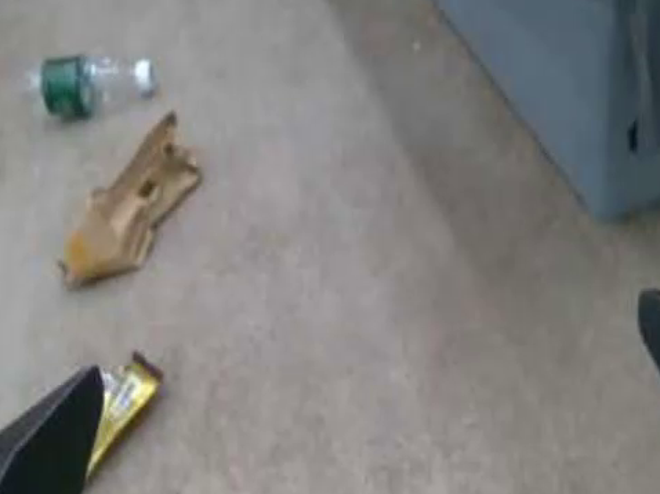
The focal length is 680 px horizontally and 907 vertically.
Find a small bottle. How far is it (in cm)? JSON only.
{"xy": [75, 84], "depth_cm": 89.5}
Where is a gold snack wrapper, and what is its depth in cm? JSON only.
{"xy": [130, 384], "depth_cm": 59.9}
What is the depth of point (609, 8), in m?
0.482
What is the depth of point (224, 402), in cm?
58.8
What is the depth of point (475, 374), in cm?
54.6
